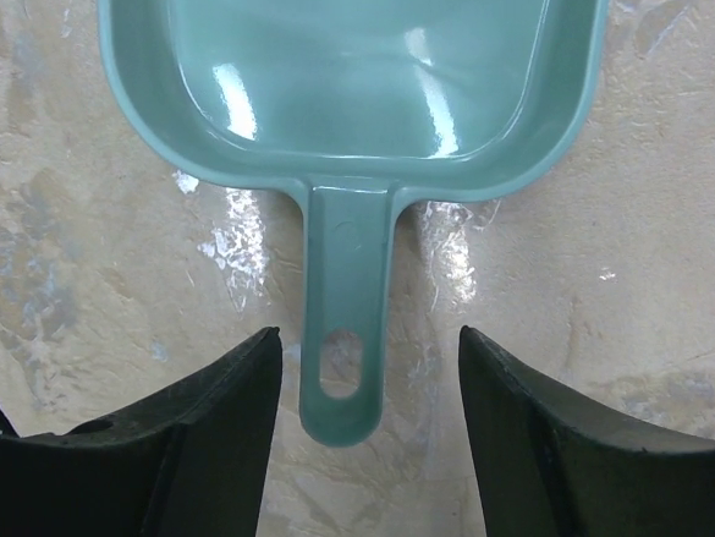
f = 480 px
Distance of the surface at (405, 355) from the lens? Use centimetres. Close to 19.5 centimetres.
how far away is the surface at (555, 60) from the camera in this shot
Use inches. Depth: 6.0 inches.
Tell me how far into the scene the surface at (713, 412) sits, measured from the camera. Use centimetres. 20.8 centimetres or so.
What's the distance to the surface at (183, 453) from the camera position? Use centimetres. Around 7.2 centimetres.
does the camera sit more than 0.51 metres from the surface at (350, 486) no
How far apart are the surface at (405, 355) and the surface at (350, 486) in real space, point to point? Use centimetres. Looks like 7.0 centimetres.
